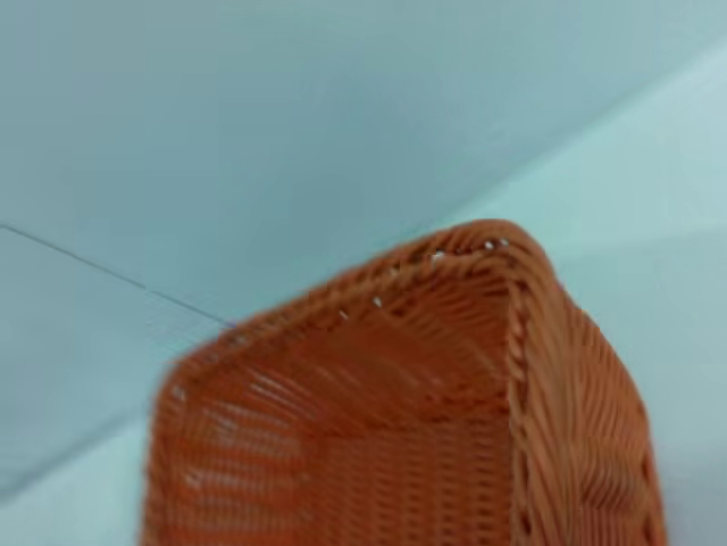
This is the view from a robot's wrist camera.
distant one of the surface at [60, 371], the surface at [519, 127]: The surface at [60, 371].
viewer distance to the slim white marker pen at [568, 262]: Not visible.
